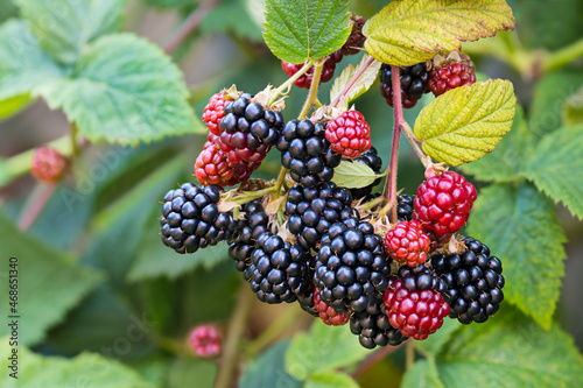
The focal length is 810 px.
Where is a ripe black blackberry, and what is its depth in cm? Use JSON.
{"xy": [351, 266], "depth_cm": 19.8}
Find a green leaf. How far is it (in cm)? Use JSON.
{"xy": [124, 92], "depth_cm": 31.0}
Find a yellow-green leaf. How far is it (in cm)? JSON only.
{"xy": [466, 121], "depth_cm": 20.9}
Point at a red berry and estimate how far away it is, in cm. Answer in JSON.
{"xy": [415, 302], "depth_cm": 19.9}
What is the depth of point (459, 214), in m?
0.206
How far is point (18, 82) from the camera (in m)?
0.337
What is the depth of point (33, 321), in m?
0.366
